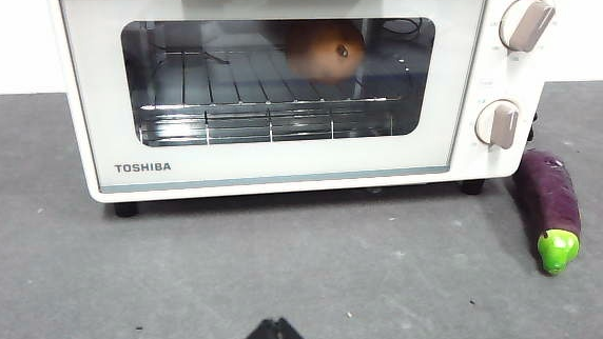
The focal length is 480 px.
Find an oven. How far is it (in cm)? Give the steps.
Position in the image: (264, 118)
Edge pixels: (67, 93), (540, 93)
Span in the image = 540 - 67 = 473 px
Actual span ≈ 35.4 cm
Depth = focal length × actual span / span in the image = 480 × 35.4 / 473 = 35.9 cm
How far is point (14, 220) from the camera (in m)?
0.404
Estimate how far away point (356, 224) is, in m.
0.402
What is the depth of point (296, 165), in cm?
38.8
